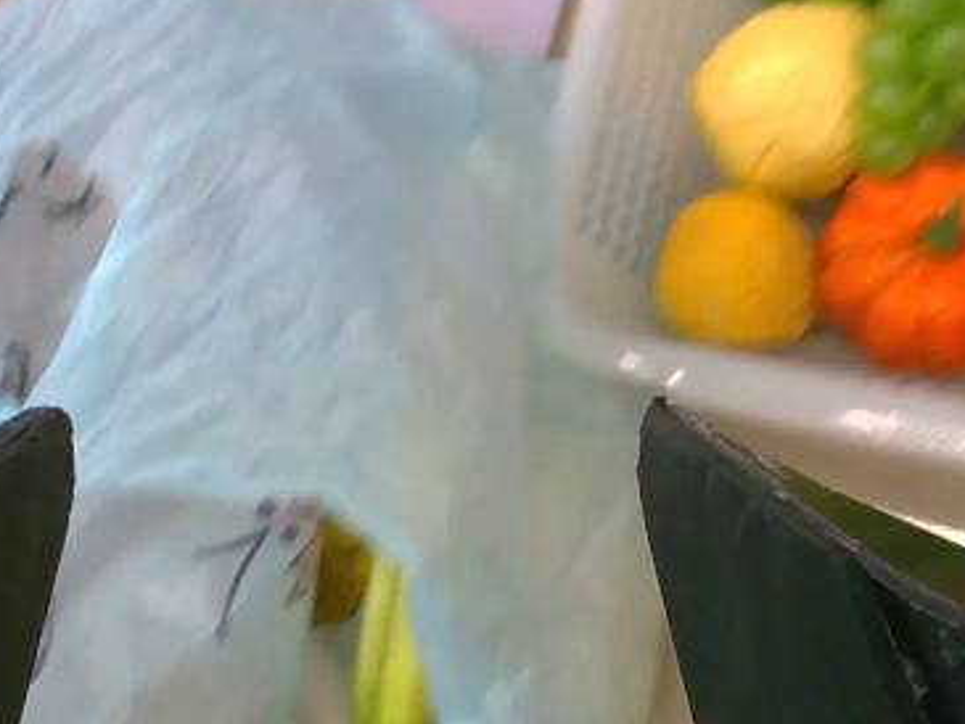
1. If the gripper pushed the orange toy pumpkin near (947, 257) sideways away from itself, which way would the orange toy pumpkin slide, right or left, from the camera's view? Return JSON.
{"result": "right"}
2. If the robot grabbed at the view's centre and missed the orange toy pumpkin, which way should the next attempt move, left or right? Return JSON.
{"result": "right"}
